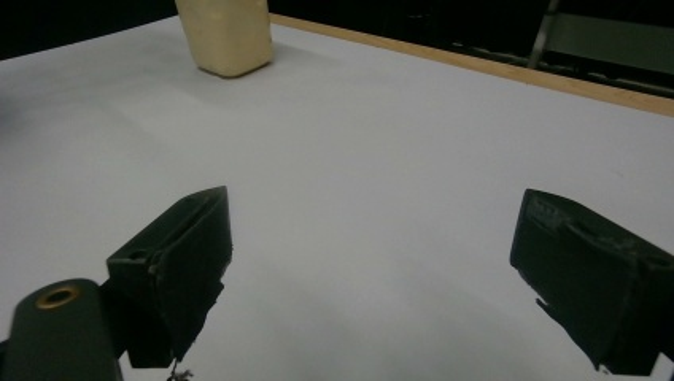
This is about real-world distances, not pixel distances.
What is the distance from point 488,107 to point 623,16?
1.643 meters

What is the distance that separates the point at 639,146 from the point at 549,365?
9.23 inches

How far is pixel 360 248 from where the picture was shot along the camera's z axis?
219 millimetres

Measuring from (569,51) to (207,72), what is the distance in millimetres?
1598

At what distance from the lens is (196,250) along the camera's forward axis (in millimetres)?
74

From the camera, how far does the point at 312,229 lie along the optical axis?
0.763ft

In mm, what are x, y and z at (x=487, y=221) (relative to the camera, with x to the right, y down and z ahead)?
(102, 21, 232)

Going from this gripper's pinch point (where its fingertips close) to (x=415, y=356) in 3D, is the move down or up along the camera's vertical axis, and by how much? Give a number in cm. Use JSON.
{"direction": "down", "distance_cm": 7.5}

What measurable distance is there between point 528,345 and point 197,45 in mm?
425

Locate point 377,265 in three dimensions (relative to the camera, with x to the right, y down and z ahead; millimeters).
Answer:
(25, 46, 209)

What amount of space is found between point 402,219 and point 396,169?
0.183 feet

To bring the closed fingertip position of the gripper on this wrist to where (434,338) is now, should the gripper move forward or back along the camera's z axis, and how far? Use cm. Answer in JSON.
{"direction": "forward", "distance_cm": 6.2}

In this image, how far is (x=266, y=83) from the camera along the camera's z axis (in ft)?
1.326

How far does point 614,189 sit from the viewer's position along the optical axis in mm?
252

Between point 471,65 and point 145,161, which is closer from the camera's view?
point 145,161

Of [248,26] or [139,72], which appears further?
[139,72]

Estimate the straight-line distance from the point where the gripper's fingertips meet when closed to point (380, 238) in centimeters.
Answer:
11.7

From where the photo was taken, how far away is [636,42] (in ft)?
4.253

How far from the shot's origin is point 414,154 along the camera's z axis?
29.2 centimetres

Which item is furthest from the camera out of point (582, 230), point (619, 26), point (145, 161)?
point (619, 26)

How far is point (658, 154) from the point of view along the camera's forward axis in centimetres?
28.1

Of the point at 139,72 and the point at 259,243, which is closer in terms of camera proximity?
the point at 259,243

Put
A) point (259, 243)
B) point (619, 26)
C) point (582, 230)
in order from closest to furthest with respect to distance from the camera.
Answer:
point (582, 230) < point (259, 243) < point (619, 26)

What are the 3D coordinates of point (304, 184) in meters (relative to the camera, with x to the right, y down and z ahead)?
(-0.025, -0.004, 0.267)

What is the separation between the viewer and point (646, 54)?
1298 millimetres

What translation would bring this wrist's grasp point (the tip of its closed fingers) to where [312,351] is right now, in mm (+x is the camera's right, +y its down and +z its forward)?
(-21, 74, 59)

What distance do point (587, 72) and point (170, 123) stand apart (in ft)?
6.827
